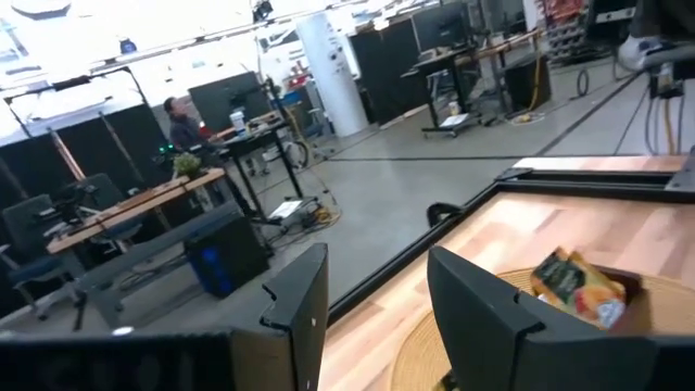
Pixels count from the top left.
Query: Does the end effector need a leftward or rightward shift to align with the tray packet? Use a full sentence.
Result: To grasp the tray packet, the jaws have to slide right.
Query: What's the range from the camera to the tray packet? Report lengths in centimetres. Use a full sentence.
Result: The photo places the tray packet at a depth of 34.5 centimeters.
